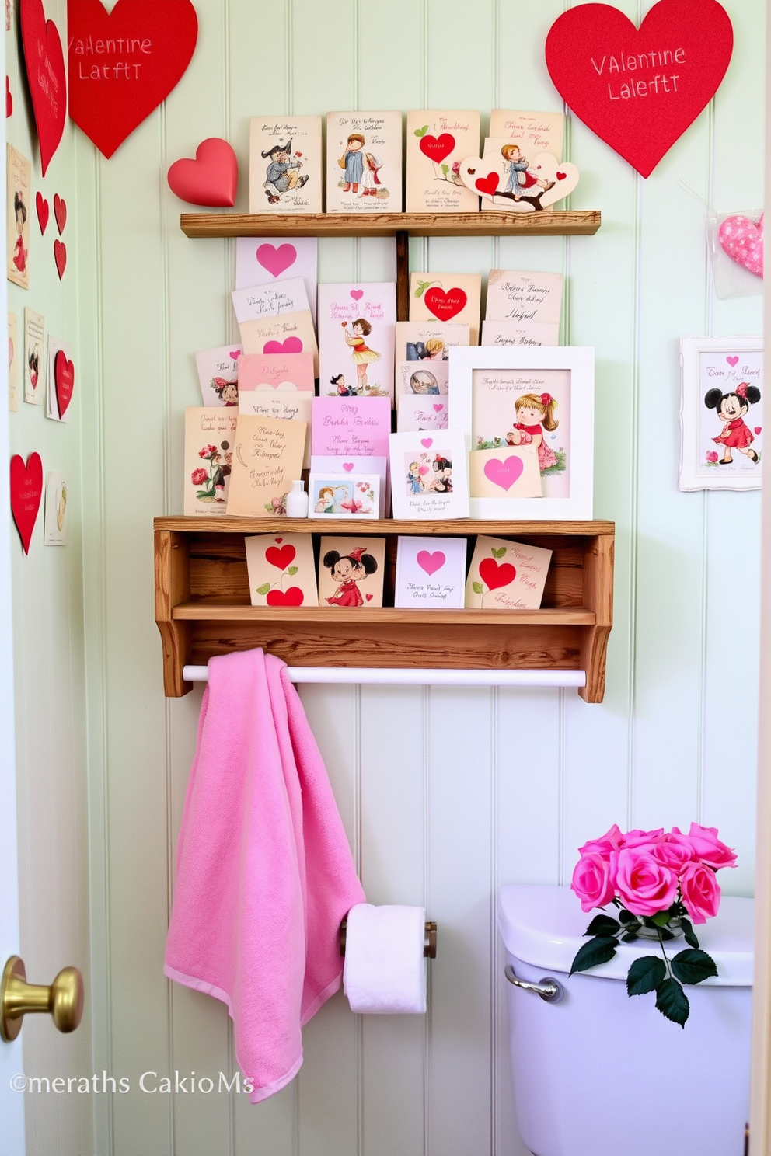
- Would you say the framed card with girl illustration at pixel x=526, y=429 lies more than 1.3 m from where the camera is? True or false?
- true
- Measure the straight-line distance from the framed card with girl illustration at pixel x=526, y=429 to the pink rose bouquet at pixel x=651, y=904. Answer in a sentence.
- In the real scene, the framed card with girl illustration at pixel x=526, y=429 and the pink rose bouquet at pixel x=651, y=904 are separated by 0.60 m, point to point.
- How far does the camera sit from the white toilet paper roll at pixel x=385, y=959? Answer in a sentence.
- The camera's distance to the white toilet paper roll at pixel x=385, y=959 comes out to 1.70 m.
- Give the depth of the pink rose bouquet at pixel x=651, y=904 relative to the camera. Answer in a sentence.
- In this image, the depth of the pink rose bouquet at pixel x=651, y=904 is roughly 1.59 m.
- Let me know the depth of the vintage valentine postcard at pixel x=356, y=339. Answer in a sentence.
- The vintage valentine postcard at pixel x=356, y=339 sits 1.77 m from the camera.
- From this vantage point, how far off is the cream colored card at pixel x=208, y=457? Answer in a sentence.
- As far as I can tell, the cream colored card at pixel x=208, y=457 is 1.78 m from the camera.
- So how far away from us is the pink towel at pixel x=261, y=868 in this picture? Answer in a sentence.
- From where the picture was taken, the pink towel at pixel x=261, y=868 is about 1.69 m away.
